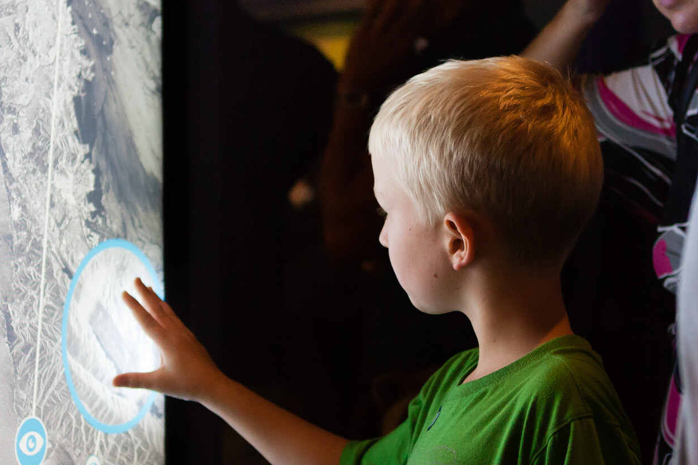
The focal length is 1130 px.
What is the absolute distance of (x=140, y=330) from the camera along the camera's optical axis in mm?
1135

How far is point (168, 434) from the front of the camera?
1.18 meters

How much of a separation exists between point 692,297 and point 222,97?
1331 mm

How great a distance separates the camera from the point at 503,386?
40.0 inches

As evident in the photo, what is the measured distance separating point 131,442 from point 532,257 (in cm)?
44

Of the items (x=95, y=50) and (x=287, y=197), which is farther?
(x=287, y=197)

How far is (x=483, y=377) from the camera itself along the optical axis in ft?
3.46

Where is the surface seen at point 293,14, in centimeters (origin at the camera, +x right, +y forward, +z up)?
(-9, 182, 35)

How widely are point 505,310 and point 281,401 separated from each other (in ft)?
2.54

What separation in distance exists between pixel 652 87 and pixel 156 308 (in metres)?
0.66

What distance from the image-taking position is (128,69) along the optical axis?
3.75 ft

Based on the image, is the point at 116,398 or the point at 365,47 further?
the point at 365,47

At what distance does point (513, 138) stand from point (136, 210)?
15.3 inches

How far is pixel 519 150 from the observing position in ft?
3.37

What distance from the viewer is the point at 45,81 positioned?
3.42ft

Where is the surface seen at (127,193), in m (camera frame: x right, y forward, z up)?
(-0.22, 1.13, 0.04)

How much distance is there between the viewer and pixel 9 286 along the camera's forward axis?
3.27ft

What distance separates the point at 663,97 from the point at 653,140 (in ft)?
0.17

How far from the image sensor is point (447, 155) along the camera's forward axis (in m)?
1.03

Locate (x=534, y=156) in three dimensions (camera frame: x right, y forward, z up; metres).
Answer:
(0.17, 1.03, 0.07)
